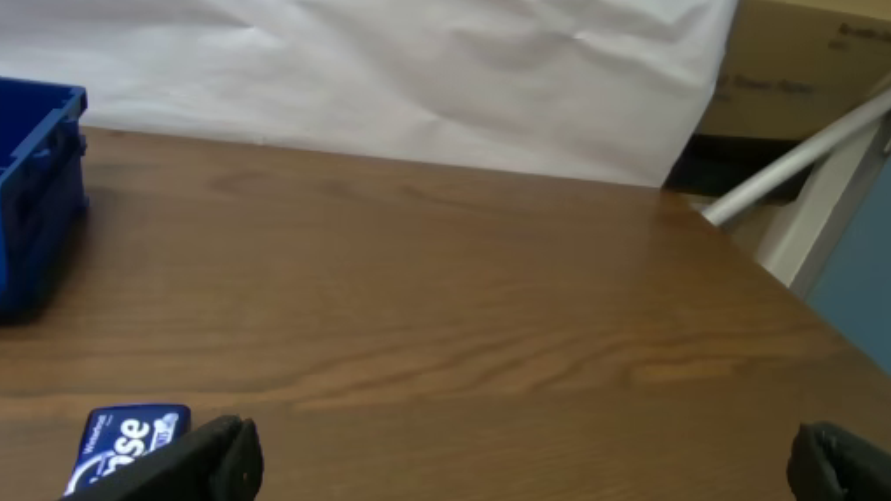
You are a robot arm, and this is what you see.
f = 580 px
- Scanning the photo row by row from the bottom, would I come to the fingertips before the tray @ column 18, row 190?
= yes
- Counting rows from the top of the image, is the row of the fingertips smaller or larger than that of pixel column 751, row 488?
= smaller
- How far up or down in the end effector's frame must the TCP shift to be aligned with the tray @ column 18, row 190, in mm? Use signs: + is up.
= -39
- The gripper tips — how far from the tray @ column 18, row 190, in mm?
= 332
